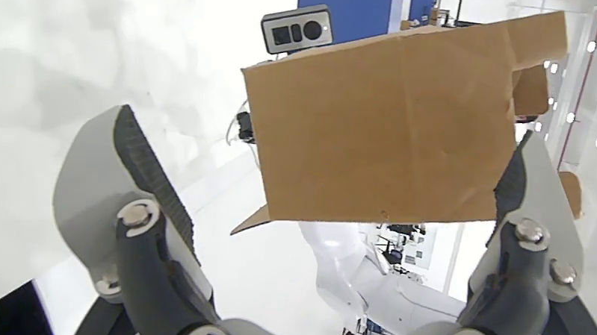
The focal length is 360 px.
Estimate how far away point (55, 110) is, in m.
0.30
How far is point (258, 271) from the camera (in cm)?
255.3
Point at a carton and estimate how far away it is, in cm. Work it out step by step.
Location: (385, 127)
Edge pixels: (402, 32), (426, 222)
Apparent size = √((426 − 402)² + (222 − 32)²) = 192 px
Physical size ≈ 8.1 cm
Depth = focal length × physical size / apparent size = 360 × 8.1 / 192 = 15.2 cm
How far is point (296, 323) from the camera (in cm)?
357.9
